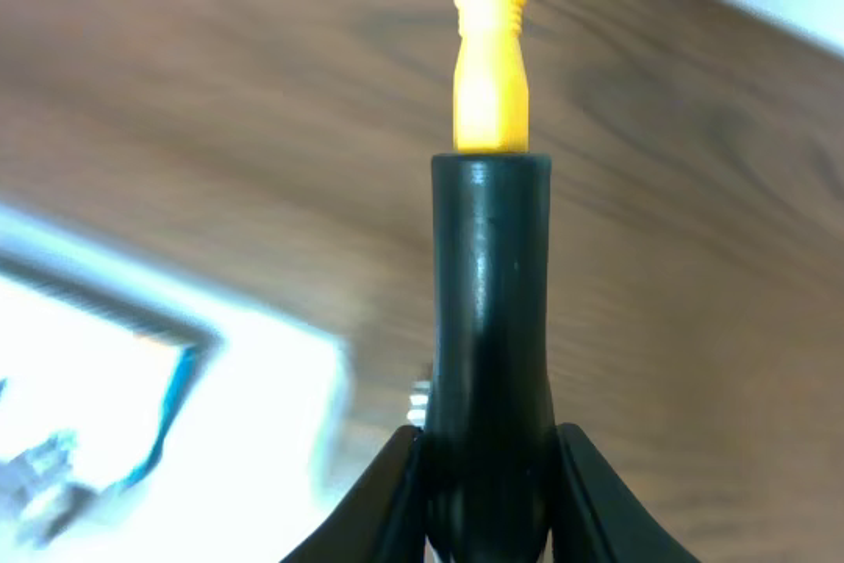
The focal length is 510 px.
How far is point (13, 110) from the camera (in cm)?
28.3
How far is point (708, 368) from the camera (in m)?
0.329
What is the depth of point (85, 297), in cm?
28.8
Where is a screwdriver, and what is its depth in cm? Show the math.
Position in the image: (488, 446)
Edges: (435, 281), (546, 281)
Span in the image = 546 − 435 = 111 px
True span ≈ 1.8 cm
Depth = focal length × true span / span in the image = 510 × 1.8 / 111 = 8.3 cm
